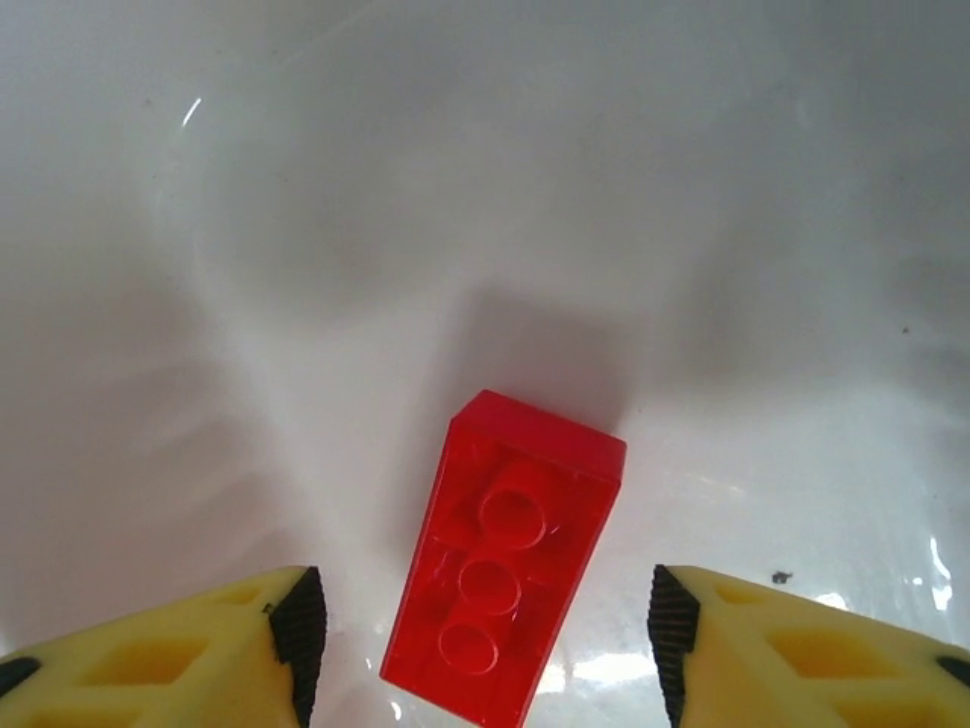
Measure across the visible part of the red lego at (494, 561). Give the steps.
Physical span ≈ 3.0 cm
Edge pixels: (420, 534), (574, 591)
Span in the image = sqrt((574 - 420)^2 + (591 - 534)^2) = 164 px
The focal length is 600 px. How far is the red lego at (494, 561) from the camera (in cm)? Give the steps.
Depth = focal length * physical span / span in the image = 600 * 3.0 / 164 = 11.0 cm
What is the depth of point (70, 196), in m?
0.12
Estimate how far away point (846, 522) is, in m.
0.12
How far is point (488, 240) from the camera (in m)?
0.12
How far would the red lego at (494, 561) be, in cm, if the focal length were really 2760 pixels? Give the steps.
Depth = focal length * physical span / span in the image = 2760 * 3.0 / 164 = 50.5 cm
